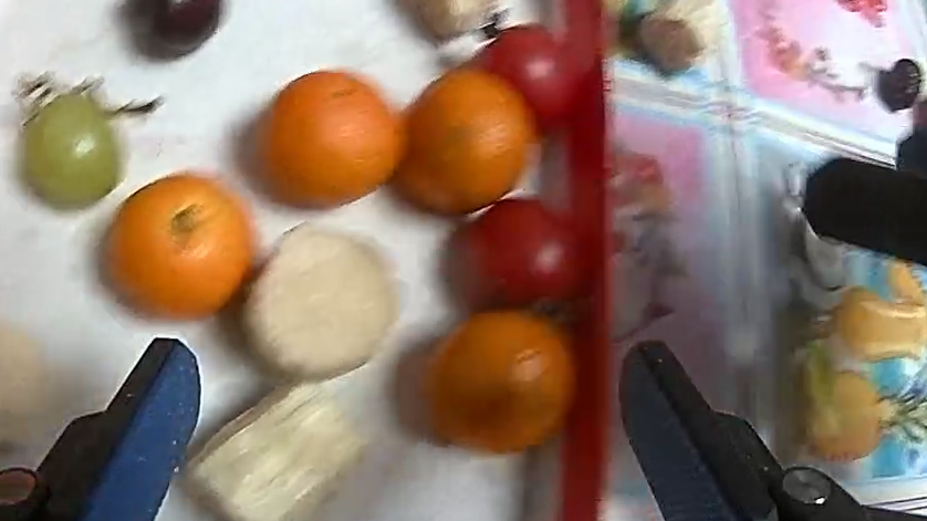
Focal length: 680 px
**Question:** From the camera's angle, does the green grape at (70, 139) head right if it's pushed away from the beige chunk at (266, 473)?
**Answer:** no

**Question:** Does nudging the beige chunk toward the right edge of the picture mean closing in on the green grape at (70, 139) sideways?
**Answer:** no

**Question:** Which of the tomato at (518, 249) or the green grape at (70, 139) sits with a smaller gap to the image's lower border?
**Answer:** the tomato

